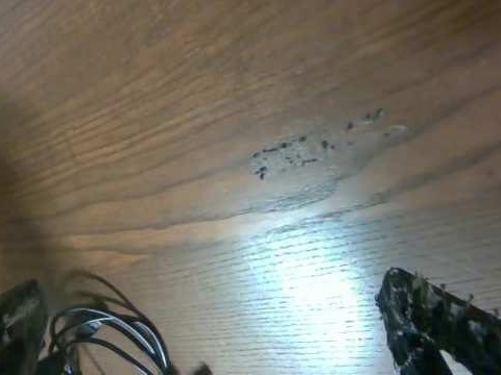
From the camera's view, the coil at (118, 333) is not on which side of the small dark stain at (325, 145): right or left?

right

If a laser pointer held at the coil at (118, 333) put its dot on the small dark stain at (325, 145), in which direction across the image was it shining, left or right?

right

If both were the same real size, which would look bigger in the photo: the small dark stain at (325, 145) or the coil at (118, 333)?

the small dark stain

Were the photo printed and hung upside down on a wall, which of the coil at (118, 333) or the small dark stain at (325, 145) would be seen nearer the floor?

the small dark stain

